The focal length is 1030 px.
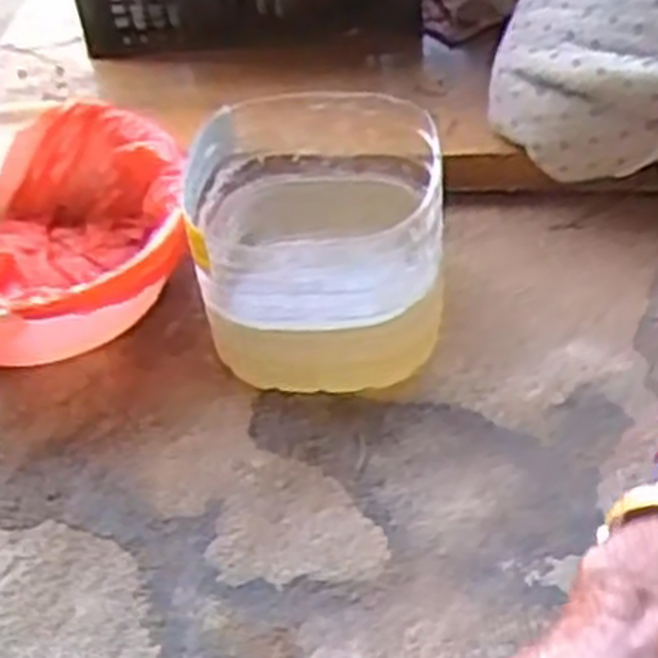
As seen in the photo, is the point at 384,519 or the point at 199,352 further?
the point at 199,352

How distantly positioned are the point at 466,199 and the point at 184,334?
37.2 centimetres

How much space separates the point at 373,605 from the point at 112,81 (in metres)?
0.847

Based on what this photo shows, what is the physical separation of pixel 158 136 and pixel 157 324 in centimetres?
21.8

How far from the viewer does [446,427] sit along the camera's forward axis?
1.030 m

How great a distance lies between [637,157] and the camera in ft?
3.893

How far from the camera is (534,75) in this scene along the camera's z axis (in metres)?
1.181

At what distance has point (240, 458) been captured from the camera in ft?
3.367

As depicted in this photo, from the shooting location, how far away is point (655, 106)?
112.3 cm

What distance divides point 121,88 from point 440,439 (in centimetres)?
70.1

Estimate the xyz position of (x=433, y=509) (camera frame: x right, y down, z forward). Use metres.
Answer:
(0.099, 0.171, 0.959)

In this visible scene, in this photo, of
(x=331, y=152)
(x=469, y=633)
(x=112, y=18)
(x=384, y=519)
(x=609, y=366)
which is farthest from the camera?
(x=112, y=18)

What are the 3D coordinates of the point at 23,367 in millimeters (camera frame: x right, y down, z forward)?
(-329, 45, 1147)

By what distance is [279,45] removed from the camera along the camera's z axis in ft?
5.064

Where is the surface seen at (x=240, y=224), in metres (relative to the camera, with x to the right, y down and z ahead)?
(-0.093, -0.110, 1.143)

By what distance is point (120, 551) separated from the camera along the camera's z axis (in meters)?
0.947

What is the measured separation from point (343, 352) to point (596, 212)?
1.330 feet

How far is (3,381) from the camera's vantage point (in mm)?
1141

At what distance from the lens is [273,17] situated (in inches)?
57.42

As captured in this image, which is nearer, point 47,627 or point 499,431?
point 47,627

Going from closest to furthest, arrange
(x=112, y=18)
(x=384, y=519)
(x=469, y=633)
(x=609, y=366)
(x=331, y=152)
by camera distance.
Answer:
1. (x=469, y=633)
2. (x=384, y=519)
3. (x=609, y=366)
4. (x=331, y=152)
5. (x=112, y=18)

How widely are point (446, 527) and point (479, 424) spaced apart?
133mm

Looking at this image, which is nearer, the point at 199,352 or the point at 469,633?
the point at 469,633
